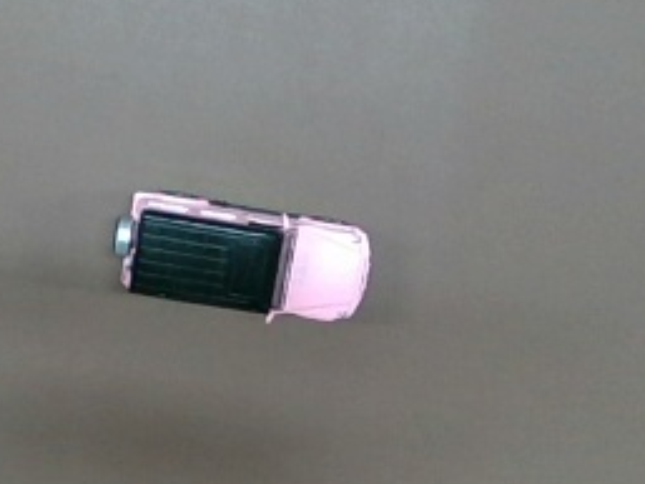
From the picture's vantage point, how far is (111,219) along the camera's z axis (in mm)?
505

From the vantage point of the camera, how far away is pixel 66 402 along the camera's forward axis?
516 mm

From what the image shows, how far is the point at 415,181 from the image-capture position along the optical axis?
1.717ft

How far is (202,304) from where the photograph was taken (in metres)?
0.518

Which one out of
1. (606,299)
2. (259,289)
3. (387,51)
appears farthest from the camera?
(606,299)

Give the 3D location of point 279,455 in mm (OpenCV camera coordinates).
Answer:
(-24, 117, 536)

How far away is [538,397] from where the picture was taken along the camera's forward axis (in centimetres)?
55.0

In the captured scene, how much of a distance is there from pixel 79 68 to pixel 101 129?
0.033 meters

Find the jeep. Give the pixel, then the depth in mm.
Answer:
(239, 262), 472 mm

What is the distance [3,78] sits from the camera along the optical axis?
48.7cm

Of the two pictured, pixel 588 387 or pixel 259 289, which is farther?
pixel 588 387

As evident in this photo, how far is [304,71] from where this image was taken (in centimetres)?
50.7

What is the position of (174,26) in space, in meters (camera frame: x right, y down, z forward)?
(-0.077, -0.111, 0.495)

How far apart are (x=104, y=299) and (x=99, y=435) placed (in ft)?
0.247

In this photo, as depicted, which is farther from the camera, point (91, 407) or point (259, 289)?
point (91, 407)

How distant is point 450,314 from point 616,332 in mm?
92

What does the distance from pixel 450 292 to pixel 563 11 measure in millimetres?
158

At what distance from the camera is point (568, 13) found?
52.0 centimetres
